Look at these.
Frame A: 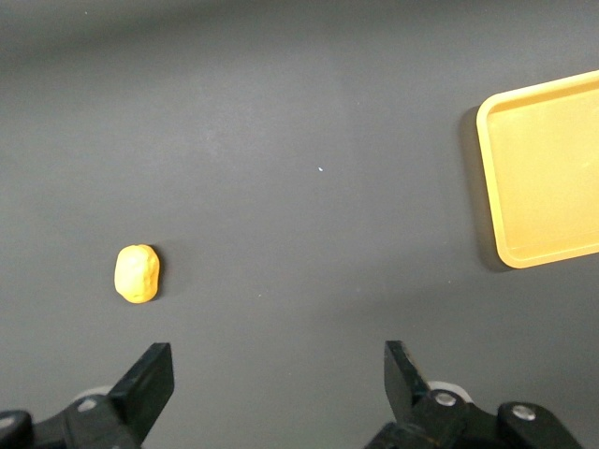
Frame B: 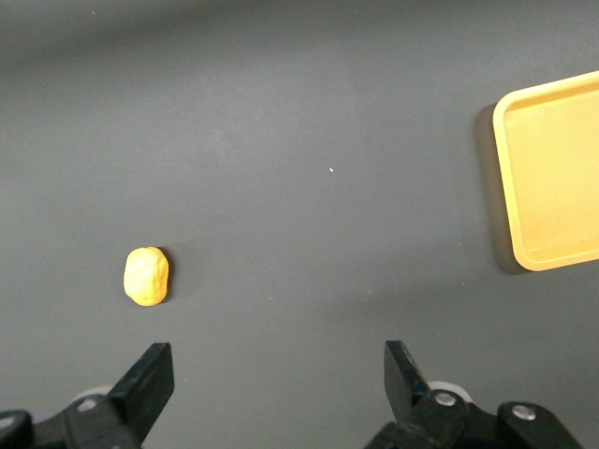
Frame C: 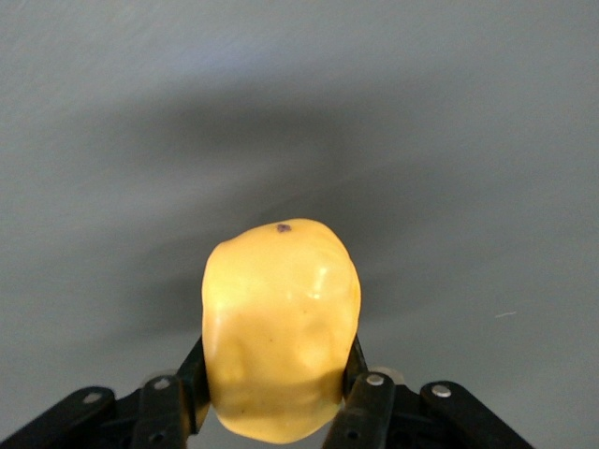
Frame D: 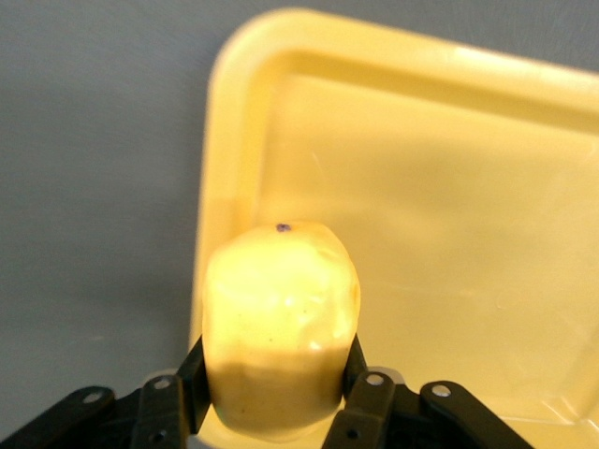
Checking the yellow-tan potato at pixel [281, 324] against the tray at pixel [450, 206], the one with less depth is the yellow-tan potato.
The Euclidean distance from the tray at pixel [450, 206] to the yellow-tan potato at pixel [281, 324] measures 5in.
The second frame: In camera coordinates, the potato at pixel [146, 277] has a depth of 21in.
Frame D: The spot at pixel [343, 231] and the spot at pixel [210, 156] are 3in apart.
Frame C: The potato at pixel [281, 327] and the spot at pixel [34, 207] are 5in apart.
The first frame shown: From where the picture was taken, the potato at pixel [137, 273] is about 21in away.
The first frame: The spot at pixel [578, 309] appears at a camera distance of 23in.
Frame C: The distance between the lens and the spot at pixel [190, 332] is 8in.
